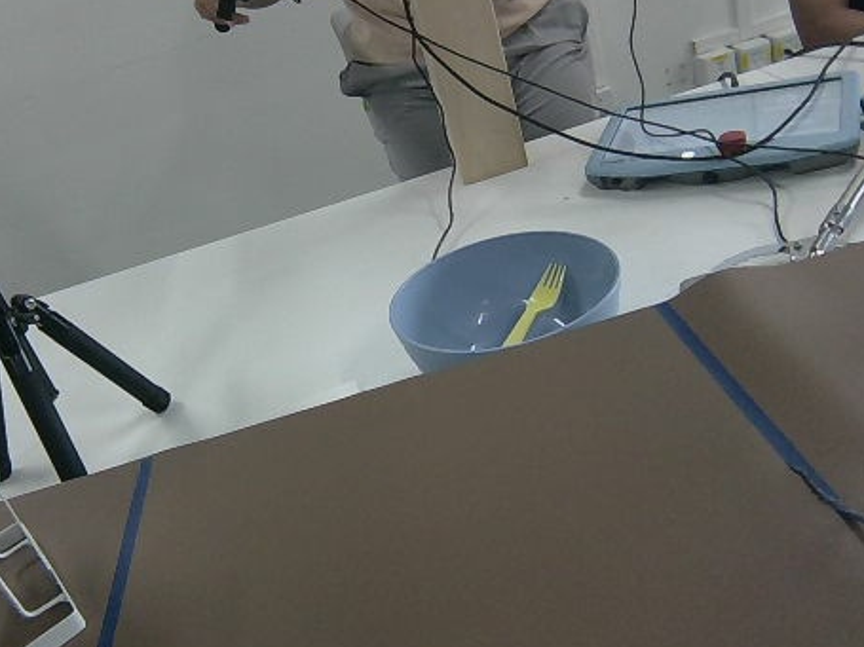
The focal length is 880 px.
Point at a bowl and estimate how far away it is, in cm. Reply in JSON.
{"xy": [454, 312], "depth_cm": 80.7}
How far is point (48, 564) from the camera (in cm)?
56.7
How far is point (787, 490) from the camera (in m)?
0.458
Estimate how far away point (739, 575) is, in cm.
42.3
